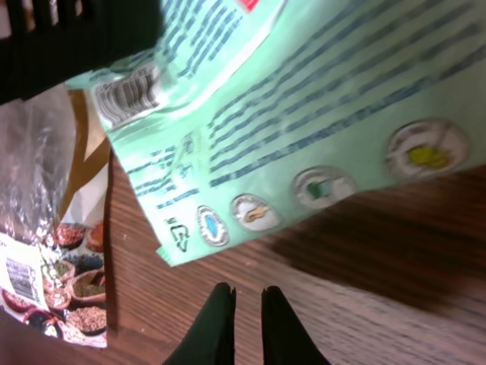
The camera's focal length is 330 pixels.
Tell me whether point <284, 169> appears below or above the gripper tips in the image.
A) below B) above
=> B
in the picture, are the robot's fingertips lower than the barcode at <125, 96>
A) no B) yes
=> B
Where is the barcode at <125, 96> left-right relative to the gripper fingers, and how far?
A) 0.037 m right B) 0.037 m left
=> B
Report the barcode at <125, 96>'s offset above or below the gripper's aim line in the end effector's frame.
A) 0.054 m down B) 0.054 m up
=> B
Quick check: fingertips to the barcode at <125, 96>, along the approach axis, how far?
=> 0.022 m
